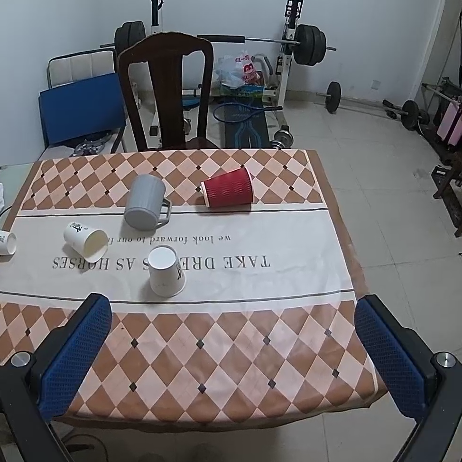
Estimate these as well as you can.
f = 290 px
<question>A hand reaching in from which edge of the photo is more likely to knock the grey mug, right or left? Format: JSON</question>
<answer>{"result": "left"}</answer>
<question>If the red ribbed cup at 227,189 tows the grey mug behind it, which way is the pair heading in the image, left or right? Format: JSON</question>
<answer>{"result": "right"}</answer>
